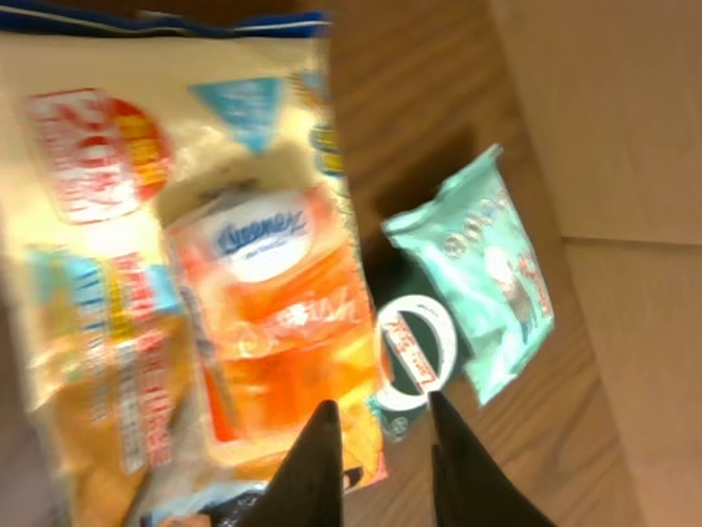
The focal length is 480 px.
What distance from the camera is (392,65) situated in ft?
0.790

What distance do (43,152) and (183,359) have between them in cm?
7.7

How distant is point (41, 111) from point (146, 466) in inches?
4.43

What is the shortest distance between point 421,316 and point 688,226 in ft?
0.529

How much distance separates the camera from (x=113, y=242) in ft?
0.506

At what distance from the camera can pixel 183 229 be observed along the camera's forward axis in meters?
0.140

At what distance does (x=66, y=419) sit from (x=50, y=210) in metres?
0.068

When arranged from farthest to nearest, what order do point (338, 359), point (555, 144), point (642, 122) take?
1. point (555, 144)
2. point (642, 122)
3. point (338, 359)

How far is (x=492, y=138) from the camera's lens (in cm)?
28.2

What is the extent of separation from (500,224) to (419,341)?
81mm

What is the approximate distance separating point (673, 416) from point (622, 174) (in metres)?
0.189

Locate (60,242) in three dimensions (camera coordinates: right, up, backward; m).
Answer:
(-0.091, 0.007, -0.152)

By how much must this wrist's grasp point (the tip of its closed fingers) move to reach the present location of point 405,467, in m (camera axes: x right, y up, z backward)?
(0.027, -0.079, -0.167)

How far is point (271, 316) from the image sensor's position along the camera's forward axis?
144 mm

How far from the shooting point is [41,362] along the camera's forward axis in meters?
0.157

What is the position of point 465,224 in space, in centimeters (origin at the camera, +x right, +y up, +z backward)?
(5.9, 2.0, -23.9)

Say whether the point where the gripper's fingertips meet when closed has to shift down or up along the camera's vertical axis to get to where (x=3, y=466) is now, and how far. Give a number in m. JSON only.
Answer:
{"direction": "down", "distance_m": 0.036}

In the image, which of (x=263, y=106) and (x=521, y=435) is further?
(x=521, y=435)

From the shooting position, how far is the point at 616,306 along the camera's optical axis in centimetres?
31.7

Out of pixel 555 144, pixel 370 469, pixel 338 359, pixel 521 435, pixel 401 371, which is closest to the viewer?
pixel 338 359

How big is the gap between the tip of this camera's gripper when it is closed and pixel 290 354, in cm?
5.9

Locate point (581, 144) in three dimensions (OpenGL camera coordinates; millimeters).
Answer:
(137, 71, -275)

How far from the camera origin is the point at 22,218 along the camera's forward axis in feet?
0.479

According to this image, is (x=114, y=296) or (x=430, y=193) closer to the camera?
(x=114, y=296)

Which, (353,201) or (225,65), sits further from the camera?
(353,201)

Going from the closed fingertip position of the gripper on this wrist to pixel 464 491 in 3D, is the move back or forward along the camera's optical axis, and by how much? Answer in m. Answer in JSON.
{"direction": "back", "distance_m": 0.035}

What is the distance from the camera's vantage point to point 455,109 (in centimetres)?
26.5
